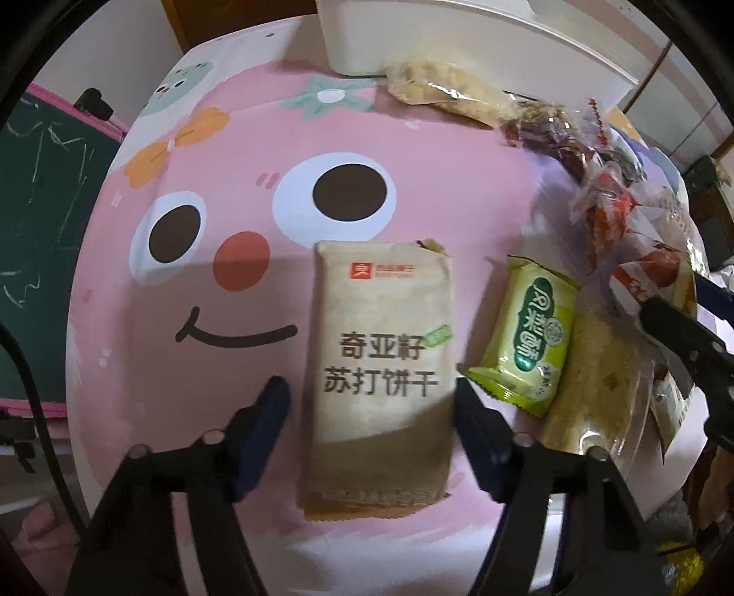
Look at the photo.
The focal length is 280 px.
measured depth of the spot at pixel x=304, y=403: 11.8 centimetres
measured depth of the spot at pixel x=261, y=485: 10.8 centimetres
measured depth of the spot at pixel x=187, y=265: 13.5 centimetres
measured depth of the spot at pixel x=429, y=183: 14.6 centimetres
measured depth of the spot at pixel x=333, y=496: 9.7 centimetres
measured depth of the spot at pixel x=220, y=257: 13.6 centimetres
